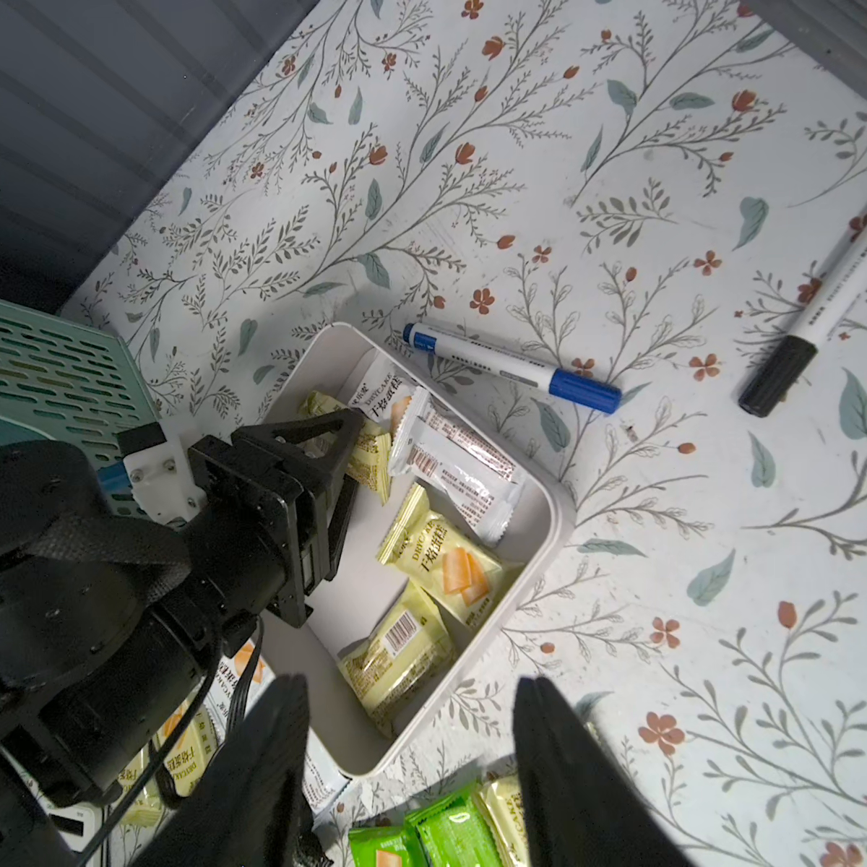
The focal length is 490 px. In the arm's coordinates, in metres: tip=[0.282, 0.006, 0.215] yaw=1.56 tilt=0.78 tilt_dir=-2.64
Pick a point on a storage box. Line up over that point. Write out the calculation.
Storage box: pixel (352, 600)
Where the gripper would land: (577, 589)
Gap right in the picture ≈ -0.148 m
Gap up in the picture ≈ -0.015 m
Picture right, in the arm's axes = (cos(yaw), sin(yaw)) = (cos(1.56), sin(1.56)) = (0.011, 1.000)
Picture up, in the arm's axes = (-sin(yaw), cos(yaw)) = (-1.000, 0.011)
Move = gap right * picture right + gap up * picture up = -0.148 * (0.011, 1.000) + (-0.015) * (-1.000, 0.011) = (0.013, -0.148) m
New position = tip + move = (0.282, 0.006) + (0.013, -0.148) = (0.295, -0.142) m
Distance to move = sqrt(0.013^2 + (-0.148)^2) = 0.149 m
Already lined up (within 0.02 m)? 0.149 >= 0.02, so no
